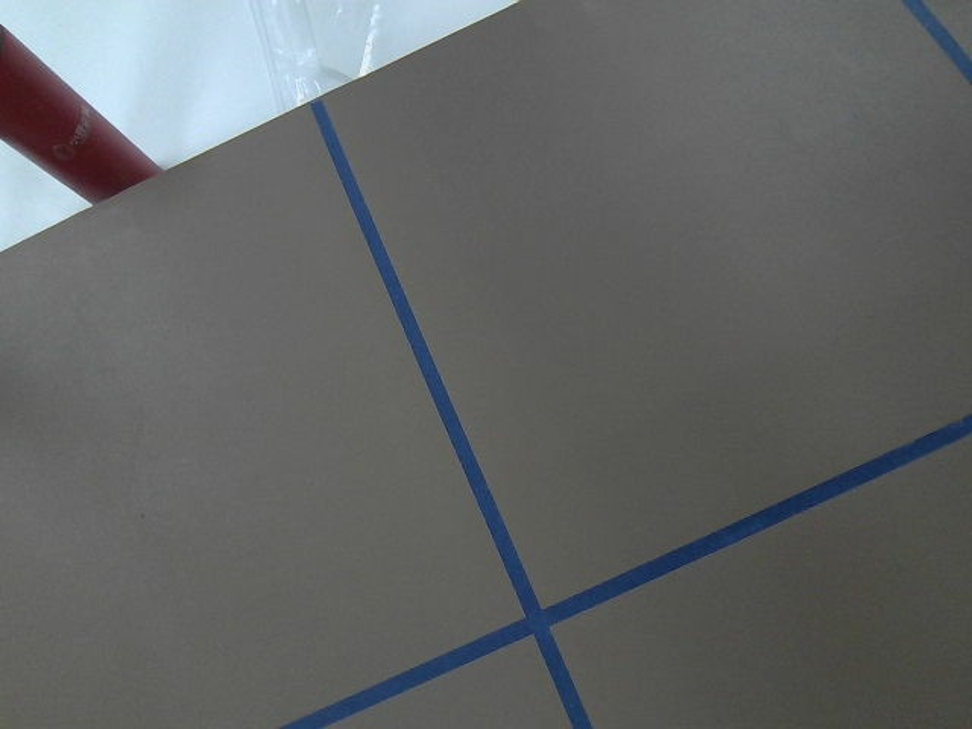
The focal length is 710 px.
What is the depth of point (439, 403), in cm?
43.3
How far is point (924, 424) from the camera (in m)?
0.393
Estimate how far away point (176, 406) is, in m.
0.454
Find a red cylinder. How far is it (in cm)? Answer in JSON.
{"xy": [69, 131], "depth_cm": 46.3}
